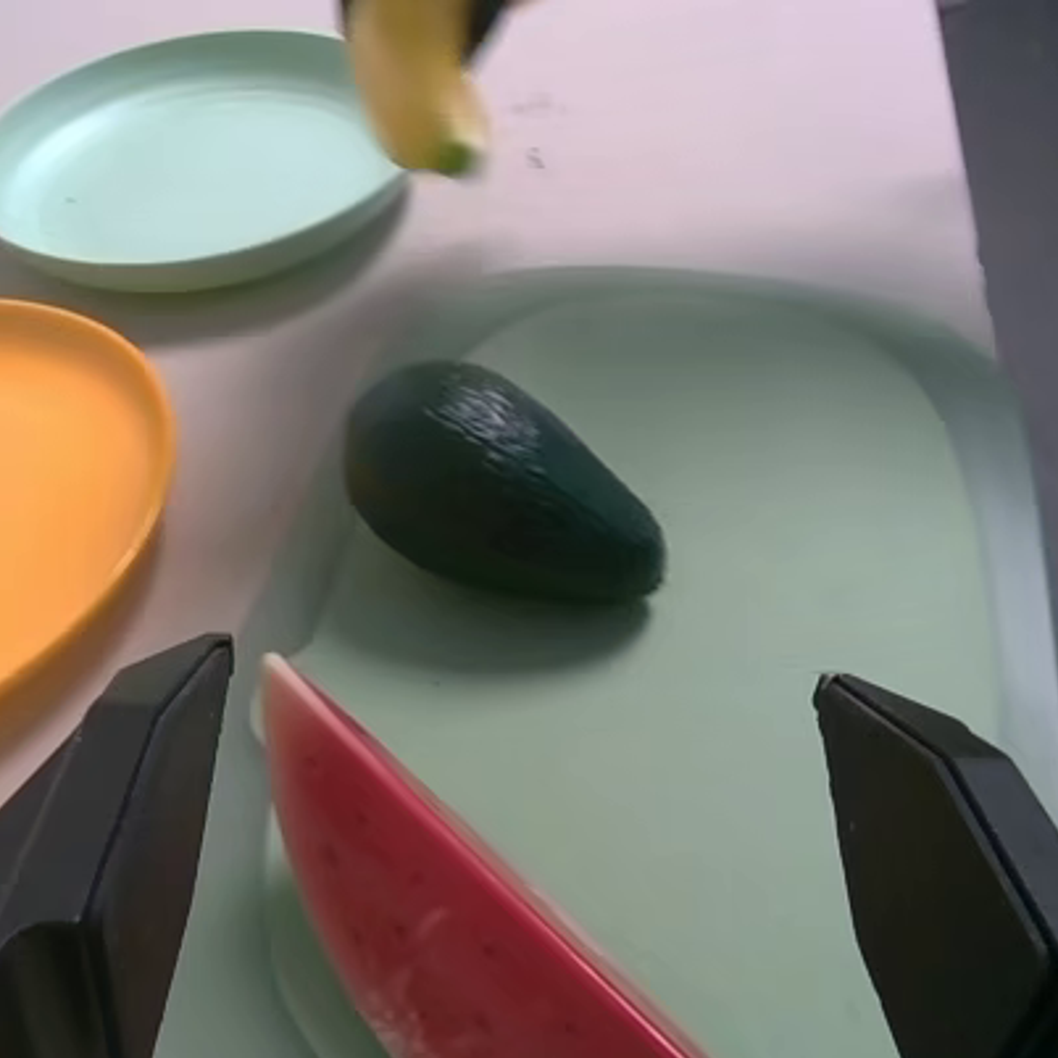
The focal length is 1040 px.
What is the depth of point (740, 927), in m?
0.244
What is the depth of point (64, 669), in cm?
30.6
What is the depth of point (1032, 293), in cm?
147.0
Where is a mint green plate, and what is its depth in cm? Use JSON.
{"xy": [203, 159], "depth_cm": 47.2}
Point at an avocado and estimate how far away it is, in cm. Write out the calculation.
Location: (472, 480)
Edges: (363, 398), (630, 599)
Span in pixels = √((630 - 363)² + (599 - 398)²) = 334 px
Real span ≈ 9.2 cm
Distance from the camera = focal length × real span / span in pixels = 1040 × 9.2 / 334 = 28.6 cm
